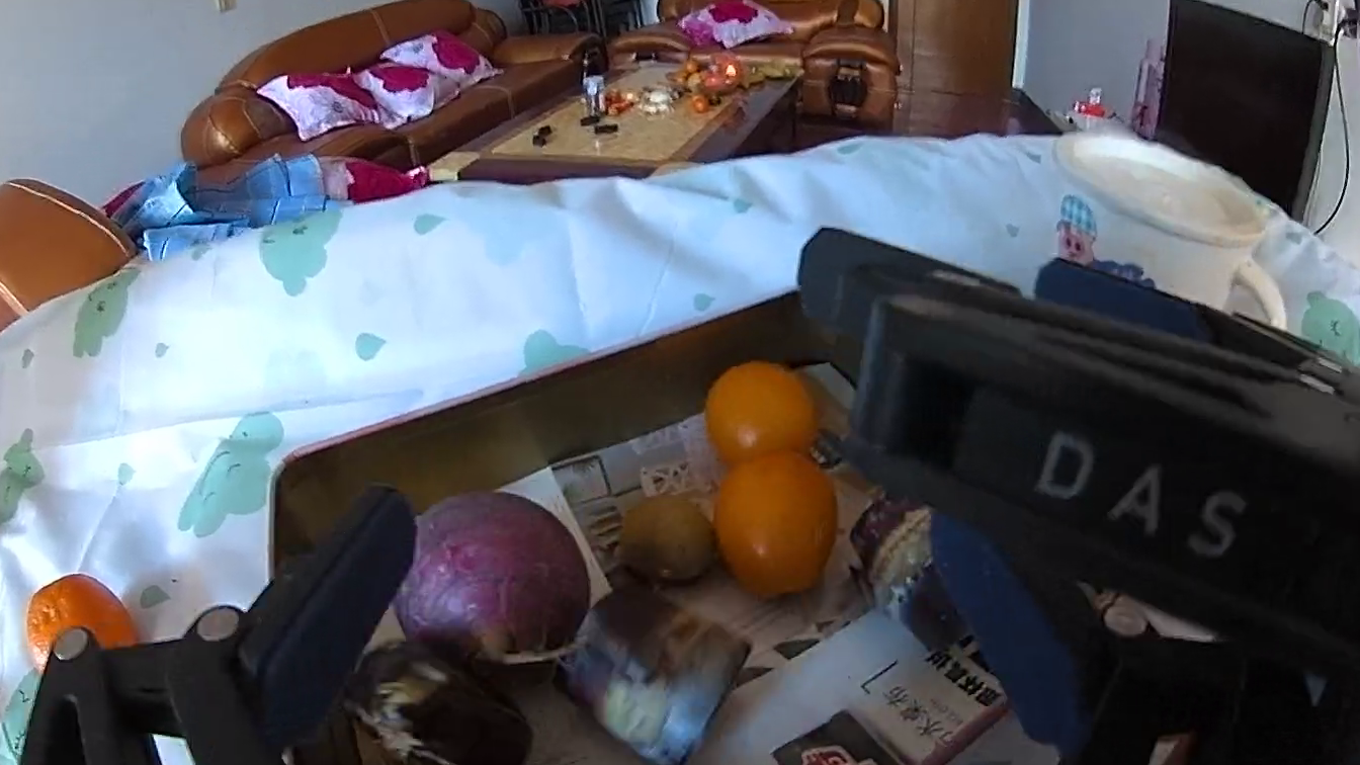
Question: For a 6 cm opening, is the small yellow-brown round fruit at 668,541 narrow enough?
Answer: yes

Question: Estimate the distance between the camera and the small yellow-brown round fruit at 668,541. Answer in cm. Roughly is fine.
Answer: about 16 cm

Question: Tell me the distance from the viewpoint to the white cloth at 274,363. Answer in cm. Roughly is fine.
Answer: about 23 cm

